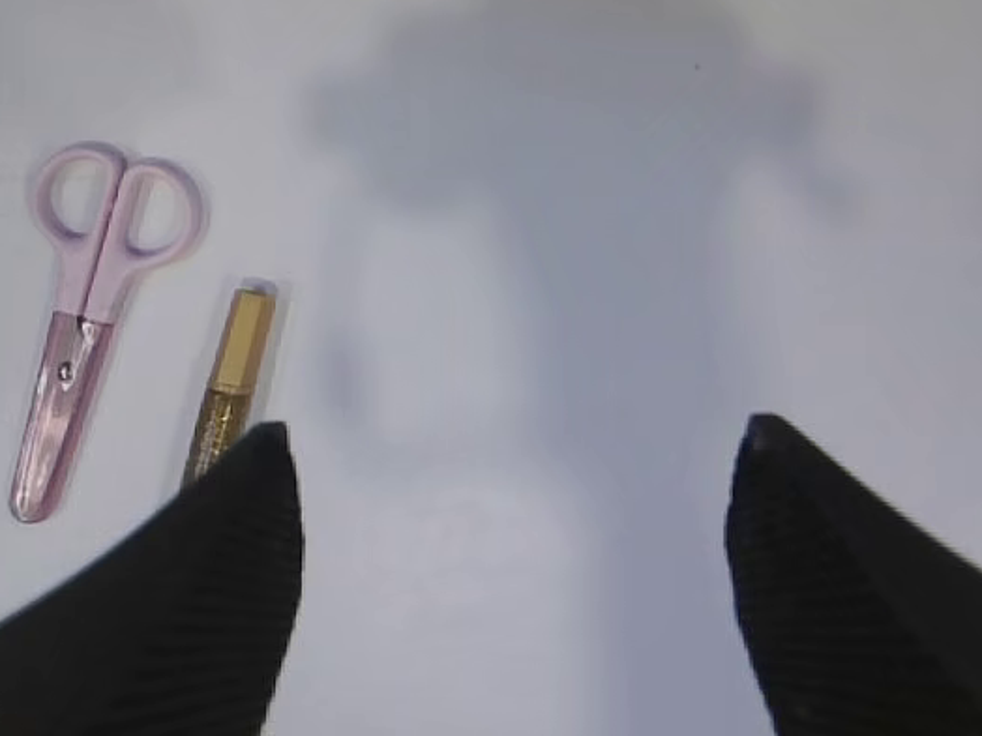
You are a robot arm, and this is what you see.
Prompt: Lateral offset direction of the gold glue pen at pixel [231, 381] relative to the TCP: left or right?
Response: Confirmed: left.

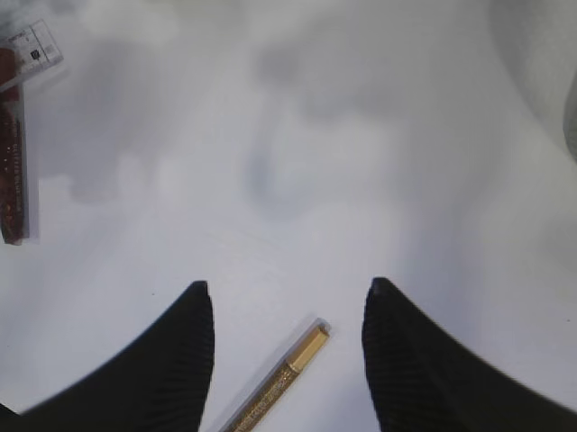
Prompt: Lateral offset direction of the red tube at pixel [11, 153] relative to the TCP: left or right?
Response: Confirmed: left.

